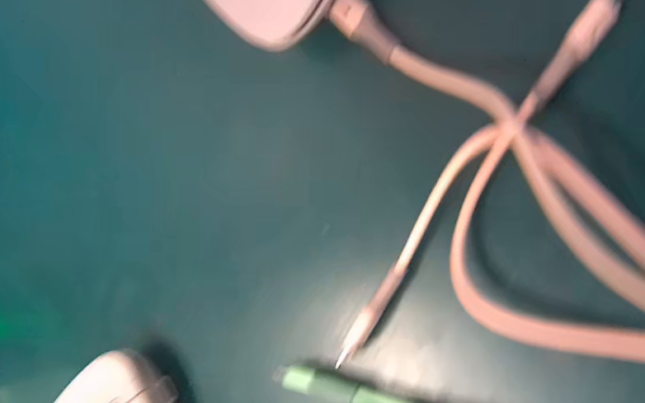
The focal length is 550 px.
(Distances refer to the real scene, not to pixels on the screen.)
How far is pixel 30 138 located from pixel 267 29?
213mm

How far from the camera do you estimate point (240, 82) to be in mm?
243

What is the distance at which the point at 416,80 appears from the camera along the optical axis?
0.624 ft

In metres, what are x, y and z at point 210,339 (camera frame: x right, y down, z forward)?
(-0.048, 0.057, 0.246)

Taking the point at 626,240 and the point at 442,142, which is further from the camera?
the point at 442,142

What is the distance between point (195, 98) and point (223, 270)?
0.247 feet

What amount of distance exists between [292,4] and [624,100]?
0.114 m

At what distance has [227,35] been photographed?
25.0 cm

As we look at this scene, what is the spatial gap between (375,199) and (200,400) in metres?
0.121

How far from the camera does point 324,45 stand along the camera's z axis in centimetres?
21.6

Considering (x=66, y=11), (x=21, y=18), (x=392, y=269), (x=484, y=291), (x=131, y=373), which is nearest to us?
(x=484, y=291)

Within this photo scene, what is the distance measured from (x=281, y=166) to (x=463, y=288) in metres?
0.089

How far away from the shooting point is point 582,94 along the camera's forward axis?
15.7 cm

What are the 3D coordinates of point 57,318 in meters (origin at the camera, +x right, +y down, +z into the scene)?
(-0.148, 0.062, 0.323)

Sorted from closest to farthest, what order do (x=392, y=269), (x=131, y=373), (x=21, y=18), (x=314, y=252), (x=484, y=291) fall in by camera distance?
(x=484, y=291) < (x=392, y=269) < (x=314, y=252) < (x=131, y=373) < (x=21, y=18)

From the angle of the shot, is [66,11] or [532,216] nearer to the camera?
[532,216]

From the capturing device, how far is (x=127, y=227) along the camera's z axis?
28.7 centimetres

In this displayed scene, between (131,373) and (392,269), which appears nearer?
(392,269)

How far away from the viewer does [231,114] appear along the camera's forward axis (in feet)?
0.805

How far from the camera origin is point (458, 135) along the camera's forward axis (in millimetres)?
180

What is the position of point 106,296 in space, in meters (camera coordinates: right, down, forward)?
(-0.110, 0.046, 0.295)

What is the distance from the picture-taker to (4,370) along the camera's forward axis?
1.170 feet

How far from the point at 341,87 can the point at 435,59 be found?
0.127 feet
